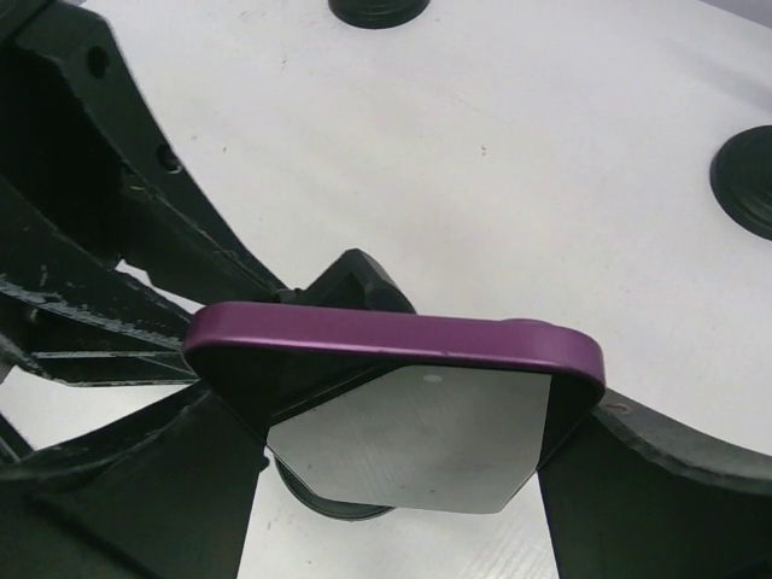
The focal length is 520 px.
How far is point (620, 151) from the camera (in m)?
0.452
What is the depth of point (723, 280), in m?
0.393
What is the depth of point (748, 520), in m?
0.062
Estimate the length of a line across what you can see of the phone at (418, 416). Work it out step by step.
True span ≈ 7.0 cm
Opposite edges: (229, 403), (573, 428)
Span in pixels = √((573 − 229)² + (428 − 403)²) = 345 px
